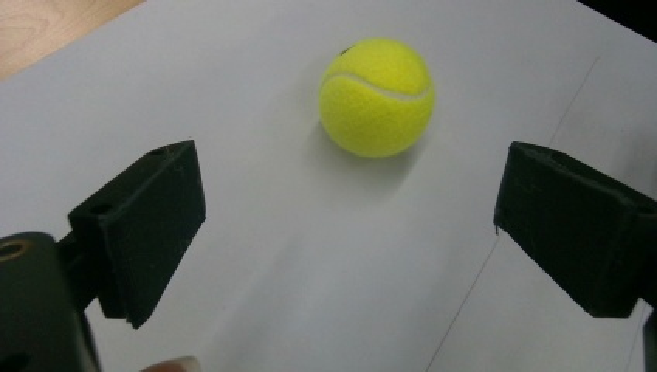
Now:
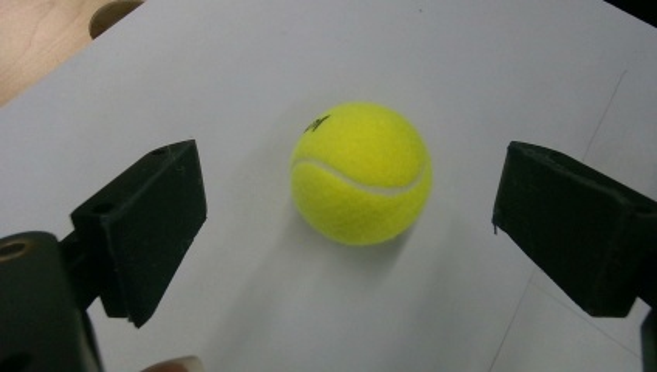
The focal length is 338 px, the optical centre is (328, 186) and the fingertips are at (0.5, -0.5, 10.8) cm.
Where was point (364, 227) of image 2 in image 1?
[380, 127]
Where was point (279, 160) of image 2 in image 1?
[304, 98]
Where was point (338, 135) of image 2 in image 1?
[363, 53]
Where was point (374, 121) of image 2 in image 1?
[390, 44]
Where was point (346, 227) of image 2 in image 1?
[365, 128]
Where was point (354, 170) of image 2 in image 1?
[374, 77]
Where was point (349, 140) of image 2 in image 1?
[371, 56]
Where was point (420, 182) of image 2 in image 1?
[425, 96]
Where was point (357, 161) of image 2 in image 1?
[377, 71]
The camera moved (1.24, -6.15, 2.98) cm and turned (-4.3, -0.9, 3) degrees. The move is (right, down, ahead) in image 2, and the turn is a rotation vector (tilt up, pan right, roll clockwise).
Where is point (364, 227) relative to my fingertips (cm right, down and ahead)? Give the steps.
Same point in image 1: (380, 127)
Lens distortion: small
Corrected for the turn = (380, 127) rotated by (4.3, 0.9, -3) degrees = (382, 97)
Shift in y = 97 - 227 = -130 px
Pixels from centre = 97 - 186 = -89 px
Depth = (focal length * move down - pixels from centre * move ahead) / shift = (338 * (-6.15) - (-89) * 2.98) / (-130) = (-2078.7 - (-265.22)) / (-130) = -1813.48 / (-130) = 13.9 cm
Right of the camera = (x - centre x) * depth / focal length = (364 - 328) * 13.9 / 338 = 1.5 cm
Down from the camera = (y - centre y) * depth / focal length = (227 - 186) * 13.9 / 338 = 1.7 cm
Offset = (right, down, depth) - fingertips = (1.5, 1.7, 13.9) - (0.5, -0.5, 10.8) = (1.0, 2.2, 3.1) cm
Between the fingers? no
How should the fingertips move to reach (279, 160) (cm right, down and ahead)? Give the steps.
Same point in image 1: (304, 98)
Lens distortion: small
Corrected for the turn = (304, 98) rotated by (4.3, 0.9, -3) degrees = (304, 72)
Shift in y = 72 - 160 = -88 px
Pixels from centre = 72 - 186 = -114 px
Depth = (focal length * move down - pixels from centre * move ahead) / shift = (338 * (-6.15) - (-114) * 2.98) / (-88) = (-2078.7 - (-339.72)) / (-88) = -1738.98 / (-88) = 19.8 cm
Right of the camera = (x - centre x) * depth / focal length = (279 - 328) * 19.8 / 338 = -2.9 cm
Down from the camera = (y - centre y) * depth / focal length = (160 - 186) * 19.8 / 338 = -1.5 cm
Offset = (right, down, depth) - fingertips = (-2.9, -1.5, 19.8) - (0.5, -0.5, 10.8) = (-3.4, -1.0, 9.0) cm
Between the fingers? no
